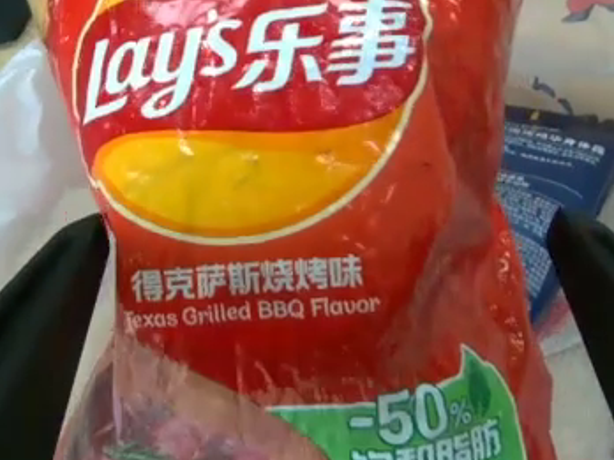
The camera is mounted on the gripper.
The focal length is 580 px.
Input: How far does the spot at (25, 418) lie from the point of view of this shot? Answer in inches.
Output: It's 3.2 inches away.
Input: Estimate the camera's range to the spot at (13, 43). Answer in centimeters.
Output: Around 42.8 centimeters.
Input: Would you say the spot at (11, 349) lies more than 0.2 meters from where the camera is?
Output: Nope.
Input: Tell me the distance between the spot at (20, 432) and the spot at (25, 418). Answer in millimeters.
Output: The distance is about 2 millimeters.
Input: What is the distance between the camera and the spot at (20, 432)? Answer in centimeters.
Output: About 8.0 centimeters.
